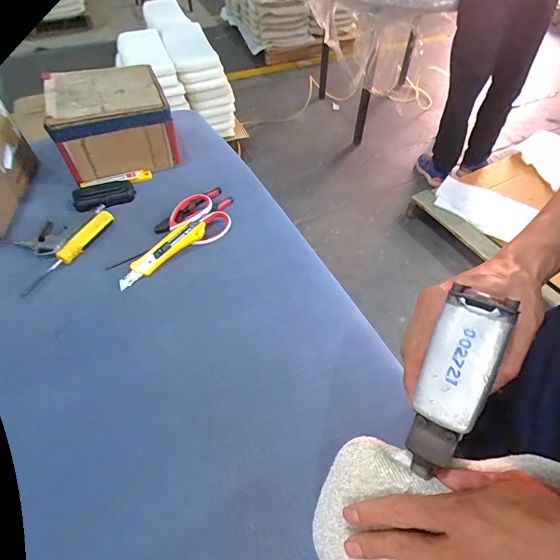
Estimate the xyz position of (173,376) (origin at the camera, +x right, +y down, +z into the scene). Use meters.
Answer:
(-0.141, 0.128, 0.478)

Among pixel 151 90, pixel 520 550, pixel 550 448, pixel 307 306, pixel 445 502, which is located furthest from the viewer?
pixel 151 90

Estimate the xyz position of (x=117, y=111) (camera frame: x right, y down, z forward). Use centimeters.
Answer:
(-30.1, -31.4, 66.9)

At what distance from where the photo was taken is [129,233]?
65.0 centimetres

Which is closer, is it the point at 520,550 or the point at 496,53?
the point at 520,550

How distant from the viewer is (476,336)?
0.226 m

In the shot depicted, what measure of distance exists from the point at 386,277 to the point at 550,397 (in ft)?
4.268

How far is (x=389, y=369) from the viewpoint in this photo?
49.5 centimetres

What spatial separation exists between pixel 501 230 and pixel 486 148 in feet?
1.518

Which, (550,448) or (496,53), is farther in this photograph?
(496,53)

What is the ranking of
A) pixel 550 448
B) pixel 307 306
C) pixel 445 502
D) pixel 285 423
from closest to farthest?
pixel 445 502 → pixel 550 448 → pixel 285 423 → pixel 307 306

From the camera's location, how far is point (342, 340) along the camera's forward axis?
0.528 m

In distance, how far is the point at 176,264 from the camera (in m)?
0.603

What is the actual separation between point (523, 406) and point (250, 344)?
0.323m

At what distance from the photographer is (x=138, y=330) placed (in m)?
0.522

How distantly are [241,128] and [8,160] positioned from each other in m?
1.622

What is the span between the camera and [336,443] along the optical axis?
44.4cm

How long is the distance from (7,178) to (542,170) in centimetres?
217.1

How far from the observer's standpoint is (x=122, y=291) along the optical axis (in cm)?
56.9

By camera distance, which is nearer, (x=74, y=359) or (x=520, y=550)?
(x=520, y=550)

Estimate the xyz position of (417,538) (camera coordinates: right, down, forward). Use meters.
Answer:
(0.092, 0.173, 0.241)

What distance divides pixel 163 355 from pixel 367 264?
1.246m

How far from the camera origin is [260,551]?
369 mm
